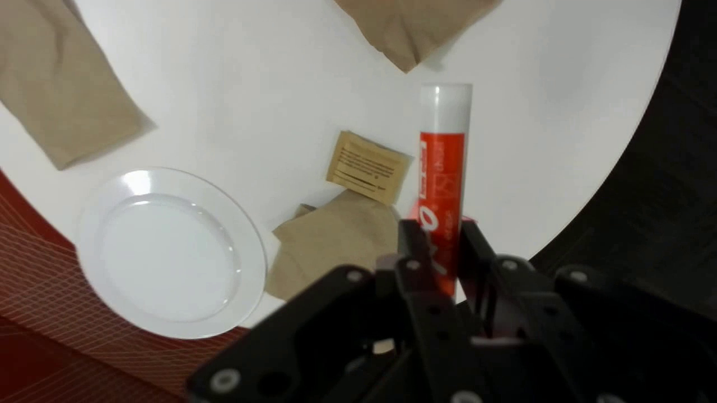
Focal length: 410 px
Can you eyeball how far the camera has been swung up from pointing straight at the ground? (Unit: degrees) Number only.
21

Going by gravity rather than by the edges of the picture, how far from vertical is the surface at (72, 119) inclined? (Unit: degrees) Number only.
88

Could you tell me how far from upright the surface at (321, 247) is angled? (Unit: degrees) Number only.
83

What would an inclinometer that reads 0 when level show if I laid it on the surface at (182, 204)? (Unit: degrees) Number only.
8

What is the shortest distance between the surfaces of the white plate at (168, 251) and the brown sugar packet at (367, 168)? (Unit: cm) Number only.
8.5

